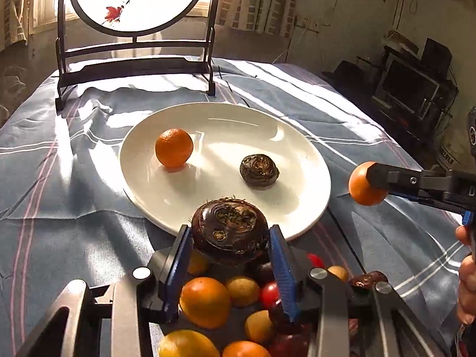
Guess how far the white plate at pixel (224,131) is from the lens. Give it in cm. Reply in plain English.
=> Seen from the camera, the white plate at pixel (224,131) lies at a depth of 34.0cm.
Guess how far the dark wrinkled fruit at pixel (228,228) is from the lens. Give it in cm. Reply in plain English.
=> Seen from the camera, the dark wrinkled fruit at pixel (228,228) lies at a depth of 11.3cm.
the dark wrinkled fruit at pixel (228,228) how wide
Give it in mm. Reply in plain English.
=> The width of the dark wrinkled fruit at pixel (228,228) is 40mm.
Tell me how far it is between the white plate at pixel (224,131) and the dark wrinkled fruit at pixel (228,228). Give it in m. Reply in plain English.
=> A string stretched from the white plate at pixel (224,131) to the dark wrinkled fruit at pixel (228,228) would measure 0.247m.
